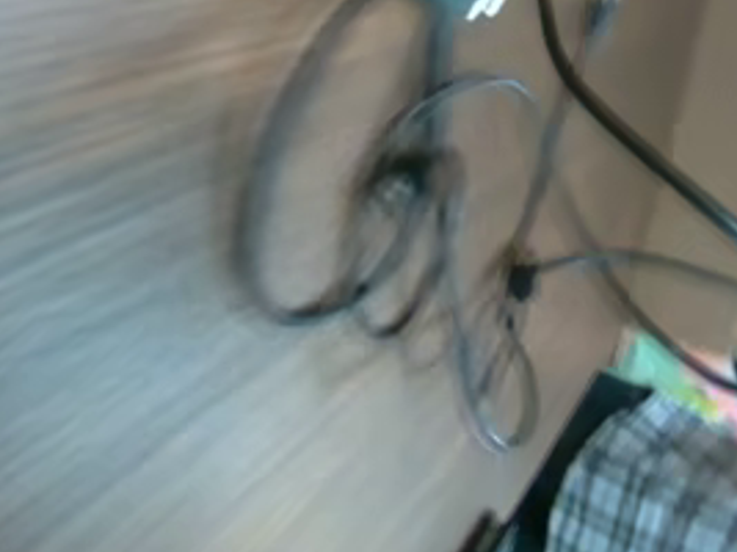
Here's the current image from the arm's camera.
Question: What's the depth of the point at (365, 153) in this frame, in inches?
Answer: 10.6 inches.

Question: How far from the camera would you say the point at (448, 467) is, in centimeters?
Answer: 46.3 centimeters.

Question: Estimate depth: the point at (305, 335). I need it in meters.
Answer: 0.268 meters.

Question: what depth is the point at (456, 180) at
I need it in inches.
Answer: 13.6 inches.

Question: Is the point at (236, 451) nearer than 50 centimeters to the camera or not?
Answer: Yes.

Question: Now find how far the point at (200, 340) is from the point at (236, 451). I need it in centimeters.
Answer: 4.8 centimeters.

